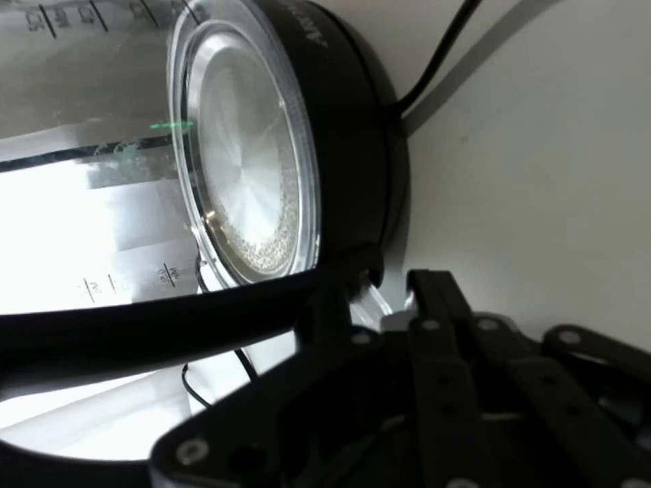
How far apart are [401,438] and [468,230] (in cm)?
12.4

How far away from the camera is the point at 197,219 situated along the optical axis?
297mm

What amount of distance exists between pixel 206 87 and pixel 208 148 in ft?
0.11

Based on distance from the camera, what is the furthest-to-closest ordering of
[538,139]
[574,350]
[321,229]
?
[321,229] > [538,139] > [574,350]

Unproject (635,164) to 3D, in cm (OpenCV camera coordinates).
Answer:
(8.9, -2.3, 14.0)

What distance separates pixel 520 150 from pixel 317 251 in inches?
3.20

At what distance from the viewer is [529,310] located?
0.597ft

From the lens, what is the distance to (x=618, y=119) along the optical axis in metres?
0.14

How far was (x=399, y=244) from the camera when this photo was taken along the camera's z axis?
0.24 m

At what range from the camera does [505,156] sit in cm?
17.6

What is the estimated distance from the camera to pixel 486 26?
170mm

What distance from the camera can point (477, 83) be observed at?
17.9cm

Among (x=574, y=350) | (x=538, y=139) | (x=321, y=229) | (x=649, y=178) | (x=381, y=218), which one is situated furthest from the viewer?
(x=381, y=218)

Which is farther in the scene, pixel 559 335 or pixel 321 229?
pixel 321 229

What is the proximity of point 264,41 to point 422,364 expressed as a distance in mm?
135

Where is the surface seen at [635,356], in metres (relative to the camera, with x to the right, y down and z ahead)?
(0.070, 0.026, 0.110)

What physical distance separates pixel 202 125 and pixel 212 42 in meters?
0.05

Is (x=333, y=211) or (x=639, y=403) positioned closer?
(x=639, y=403)

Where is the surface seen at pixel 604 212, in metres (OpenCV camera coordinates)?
(0.086, -0.010, 0.150)

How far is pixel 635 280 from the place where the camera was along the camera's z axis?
0.15 m

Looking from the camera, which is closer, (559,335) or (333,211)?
(559,335)

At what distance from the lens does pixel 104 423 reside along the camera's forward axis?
70.6 centimetres

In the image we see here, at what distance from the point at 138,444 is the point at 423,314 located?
0.70 metres
